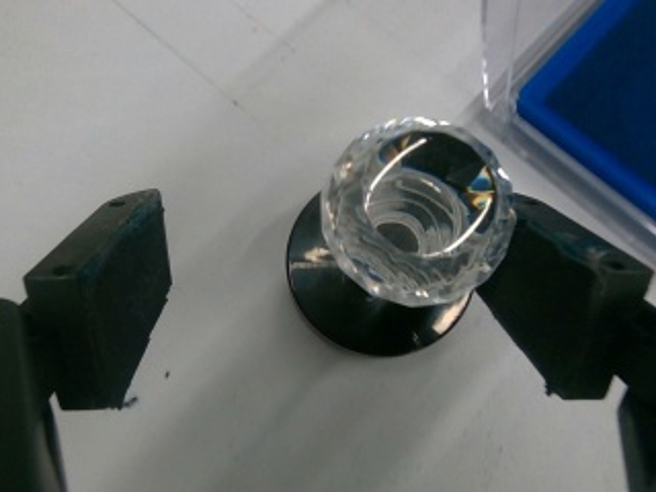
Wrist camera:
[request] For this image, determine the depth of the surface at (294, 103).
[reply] ~16.0 centimeters.
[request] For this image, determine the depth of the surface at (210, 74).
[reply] ~16.1 centimeters.
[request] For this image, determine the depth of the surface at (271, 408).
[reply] ~13.5 centimeters.
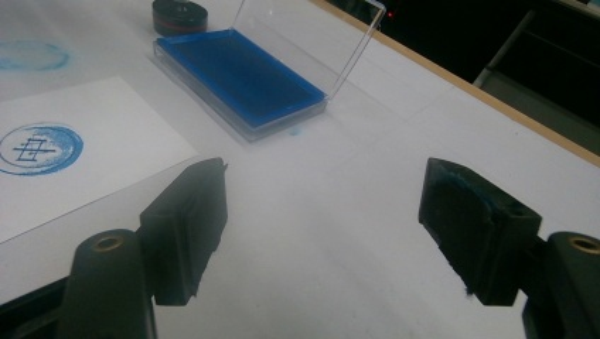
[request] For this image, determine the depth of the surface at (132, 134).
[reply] ~20.2 centimeters.
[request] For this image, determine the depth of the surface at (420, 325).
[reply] ~16.0 centimeters.
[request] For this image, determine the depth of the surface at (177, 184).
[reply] ~8.1 centimeters.
